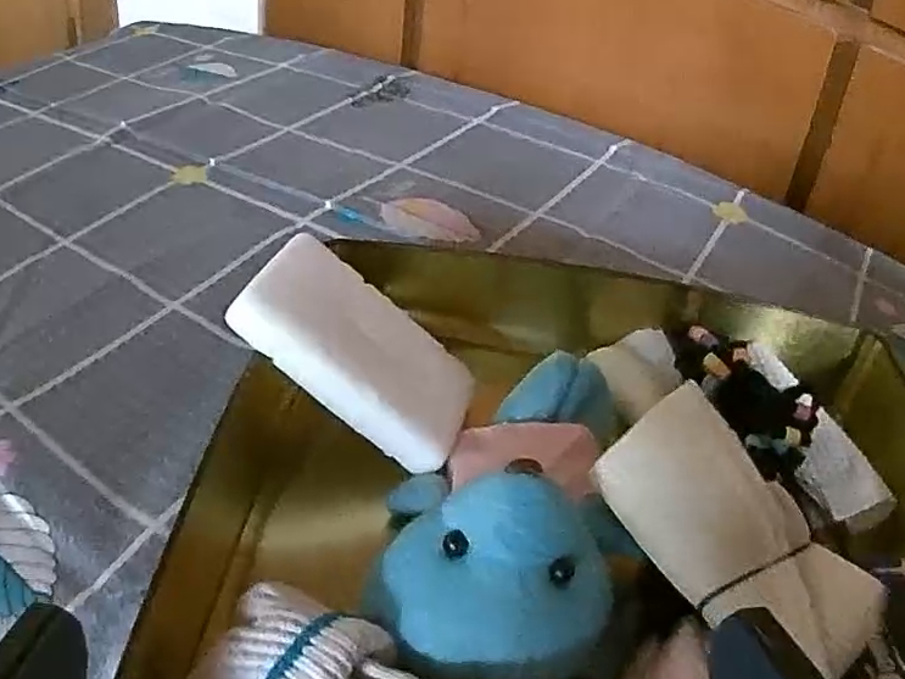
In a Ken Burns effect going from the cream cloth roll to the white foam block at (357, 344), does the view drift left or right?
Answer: left
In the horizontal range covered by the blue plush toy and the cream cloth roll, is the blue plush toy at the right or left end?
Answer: left
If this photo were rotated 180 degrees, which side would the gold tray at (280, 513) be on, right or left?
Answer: right
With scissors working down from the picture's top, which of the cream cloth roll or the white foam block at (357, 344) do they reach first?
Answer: the white foam block
